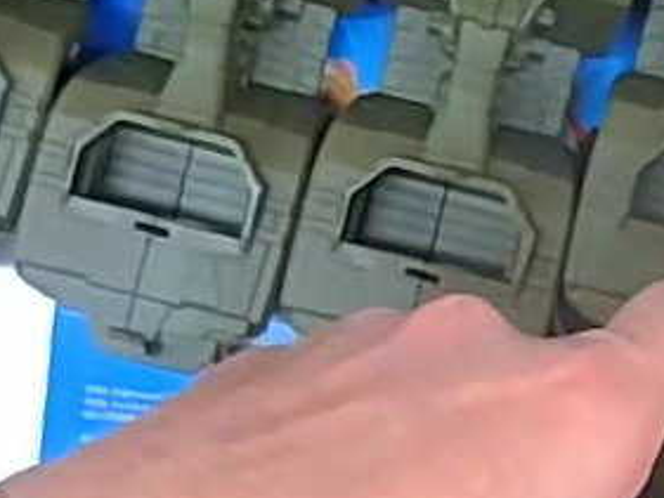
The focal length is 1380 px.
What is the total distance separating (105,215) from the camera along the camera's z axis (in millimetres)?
415

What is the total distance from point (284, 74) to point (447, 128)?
0.216 ft

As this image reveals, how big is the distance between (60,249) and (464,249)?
0.120 metres

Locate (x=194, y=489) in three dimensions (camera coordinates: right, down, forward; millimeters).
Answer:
(-16, 28, 166)

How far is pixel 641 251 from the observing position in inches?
15.56

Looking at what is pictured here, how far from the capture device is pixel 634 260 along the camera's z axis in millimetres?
396

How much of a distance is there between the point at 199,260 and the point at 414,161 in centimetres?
6.9

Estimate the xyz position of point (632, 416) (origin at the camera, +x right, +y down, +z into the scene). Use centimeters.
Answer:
(4.3, 2.4, 19.3)

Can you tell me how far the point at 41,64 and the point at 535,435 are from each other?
0.274m

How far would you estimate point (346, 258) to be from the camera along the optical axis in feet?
1.336

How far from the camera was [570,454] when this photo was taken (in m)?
0.184

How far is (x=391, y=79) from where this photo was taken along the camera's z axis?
0.444 meters

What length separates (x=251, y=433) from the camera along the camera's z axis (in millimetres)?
176

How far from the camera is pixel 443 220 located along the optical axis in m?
0.427

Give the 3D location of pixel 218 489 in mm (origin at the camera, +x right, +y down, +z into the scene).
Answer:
(-13, 28, 166)

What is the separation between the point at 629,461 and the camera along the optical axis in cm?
19.2
